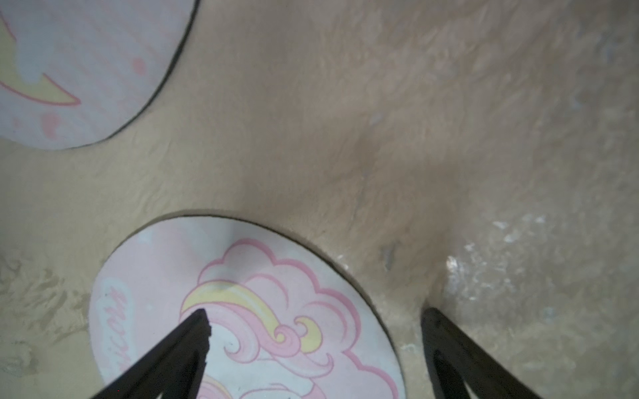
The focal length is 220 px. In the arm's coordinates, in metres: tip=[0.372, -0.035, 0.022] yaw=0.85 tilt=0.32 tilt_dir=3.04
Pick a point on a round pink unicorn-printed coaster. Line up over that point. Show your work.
Round pink unicorn-printed coaster: at (276, 276)
Going straight down, the gripper lands at: (321, 306)
Error right in the picture ≈ -0.022 m
Error up in the picture ≈ 0.013 m
Picture right, in the arm's axes = (cos(yaw), sin(yaw)) = (cos(0.85), sin(0.85)) = (0.660, 0.751)
Picture up, in the arm's axes = (-sin(yaw), cos(yaw)) = (-0.751, 0.660)
Move = error right × picture right + error up × picture up = -0.022 × (0.660, 0.751) + 0.013 × (-0.751, 0.660) = (-0.024, -0.008) m
Goal = tip + move = (0.372, -0.035) + (-0.024, -0.008) = (0.348, -0.043) m
Length of the move = √((-0.024)² + (-0.008)²) = 0.025 m
Already lined up (within 0.02 m)? 0.025 ≥ 0.02, so no
